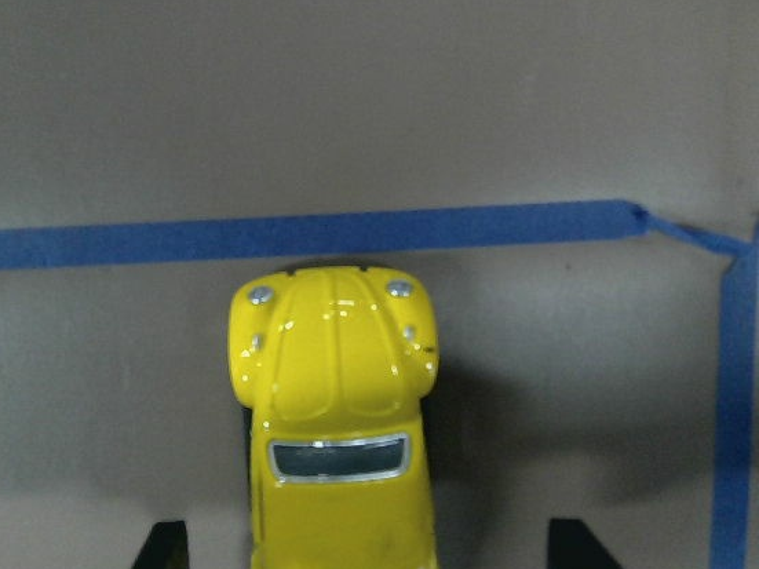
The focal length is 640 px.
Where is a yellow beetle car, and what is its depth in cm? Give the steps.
Pixel: (332, 343)
Endpoints: (250, 452), (425, 448)
Apparent span = sqrt((425 - 250)^2 + (452 - 448)^2) = 175 px
True span: about 3.9 cm
Distance = focal length * true span / apparent span = 640 * 3.9 / 175 = 14.3 cm
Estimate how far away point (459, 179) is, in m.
0.163
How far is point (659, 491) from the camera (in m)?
0.176
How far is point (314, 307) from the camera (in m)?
0.148
